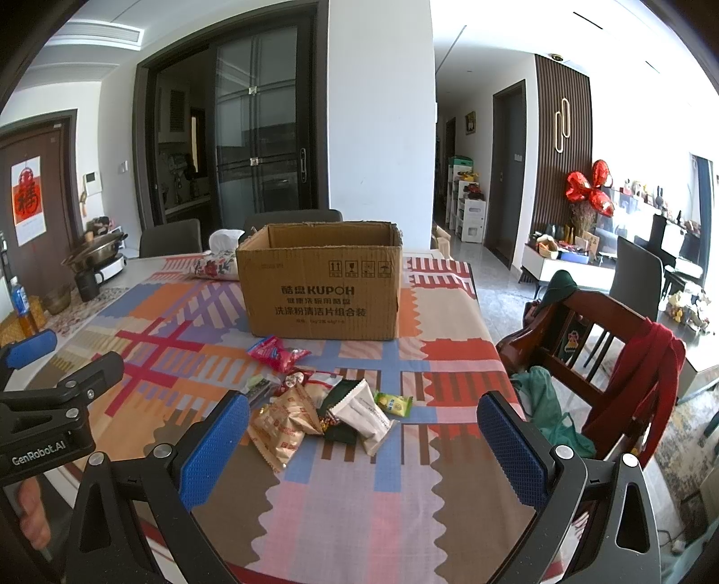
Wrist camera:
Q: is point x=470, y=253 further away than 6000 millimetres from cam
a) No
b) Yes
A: a
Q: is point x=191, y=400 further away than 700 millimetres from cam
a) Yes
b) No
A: b
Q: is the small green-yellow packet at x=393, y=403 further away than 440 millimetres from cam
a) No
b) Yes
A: a
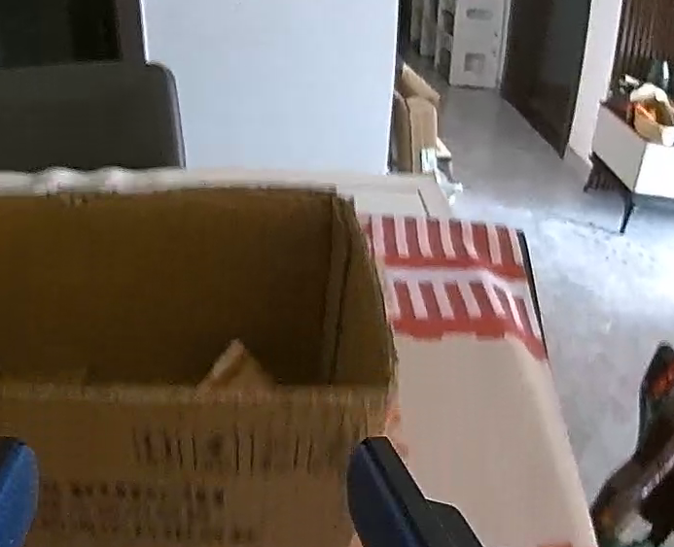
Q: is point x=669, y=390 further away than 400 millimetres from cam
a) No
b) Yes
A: b
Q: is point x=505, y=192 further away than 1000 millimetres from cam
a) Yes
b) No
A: a
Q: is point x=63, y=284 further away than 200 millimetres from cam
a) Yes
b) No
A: a
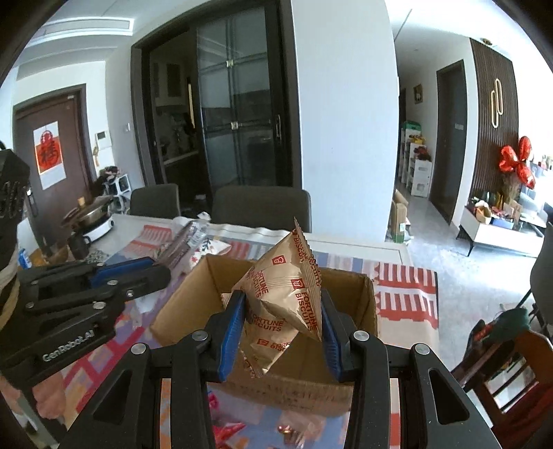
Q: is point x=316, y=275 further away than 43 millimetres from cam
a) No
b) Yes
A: b
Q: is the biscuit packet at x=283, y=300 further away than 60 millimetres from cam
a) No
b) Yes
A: b
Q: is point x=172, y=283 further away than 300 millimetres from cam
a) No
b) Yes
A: b
